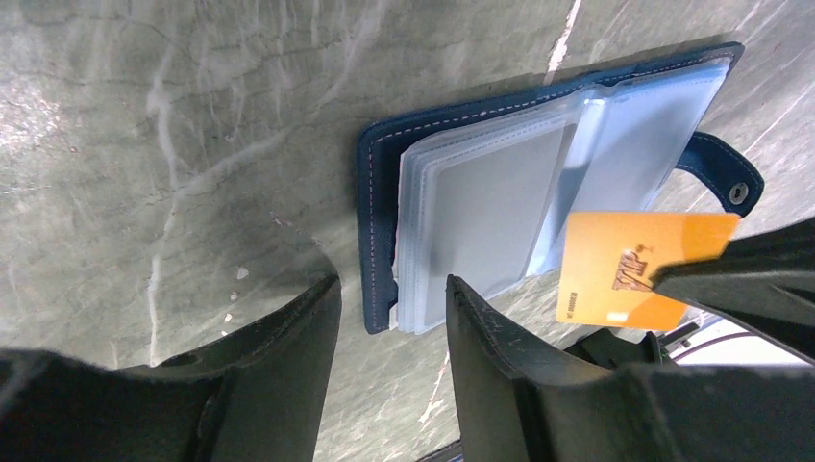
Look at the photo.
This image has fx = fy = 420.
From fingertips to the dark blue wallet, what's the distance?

15.9 centimetres

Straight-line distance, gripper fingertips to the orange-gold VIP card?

9.1 centimetres

